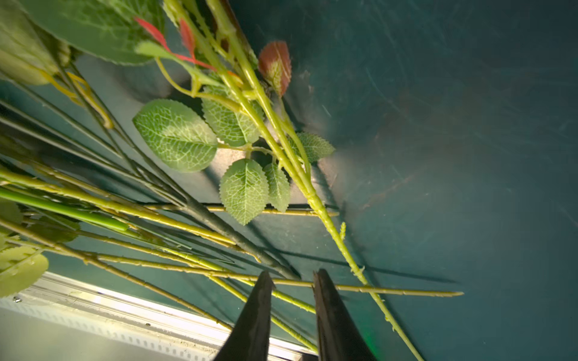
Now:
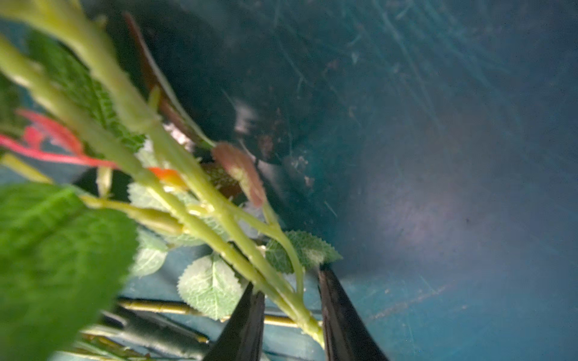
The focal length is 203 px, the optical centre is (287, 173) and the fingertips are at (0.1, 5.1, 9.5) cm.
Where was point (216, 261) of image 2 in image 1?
[248, 162]
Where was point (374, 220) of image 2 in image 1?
[356, 118]
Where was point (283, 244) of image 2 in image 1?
[295, 141]
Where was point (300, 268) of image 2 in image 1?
[307, 161]
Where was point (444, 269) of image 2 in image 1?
[408, 160]
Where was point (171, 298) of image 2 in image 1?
[213, 200]
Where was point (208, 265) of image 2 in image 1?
[243, 165]
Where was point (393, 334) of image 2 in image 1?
[377, 224]
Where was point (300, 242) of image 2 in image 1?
[304, 141]
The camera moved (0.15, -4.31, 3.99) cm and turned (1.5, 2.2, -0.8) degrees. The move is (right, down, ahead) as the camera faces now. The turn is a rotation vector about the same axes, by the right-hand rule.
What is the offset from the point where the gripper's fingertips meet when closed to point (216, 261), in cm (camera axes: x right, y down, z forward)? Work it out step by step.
Match in image 1: (248, 162)
Lens distortion: small
Corrected for the turn = (248, 162) rotated by (-1.5, -2.2, 0.8) degrees = (240, 167)
Parallax in y = 167 − 261 = -94 px
Pixels from centre = 167 − 173 = -6 px
Depth = (focal length × move down − pixels from centre × move ahead) ÷ parallax = (203 × (-4.31) − (-6) × 3.99) ÷ (-94) = (-874.93 − (-23.94)) ÷ (-94) = -850.99 ÷ (-94) = 9.1 cm
Right of the camera ≈ -3.2 cm
Down from the camera ≈ 3.7 cm
From the fingertips = (right, down, depth) − fingertips = (-3.2, 3.7, 9.1) − (0.1, 5.1, 9.5) = (-3.3, -1.4, -0.4) cm
Would closing now pinch that exact spot? maybe
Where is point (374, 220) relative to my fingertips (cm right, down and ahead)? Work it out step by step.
Match in image 1: (356, 118)
Lens distortion: small, but non-square pixels can throw off triangulation
Depth by eye ≈ 8.0 cm
Right of the camera = (x − centre x) × depth ÷ focal length = (374 − 287) × 8.0 ÷ 203 = 3.4 cm
Down from the camera = (y − centre y) × depth ÷ focal length = (220 − 173) × 8.0 ÷ 203 = 1.9 cm
From the fingertips = (right, down, depth) − fingertips = (3.4, 1.9, 8.0) − (0.1, 5.1, 9.5) = (3.3, -3.2, -1.5) cm
Would closing now pinch that exact spot? no
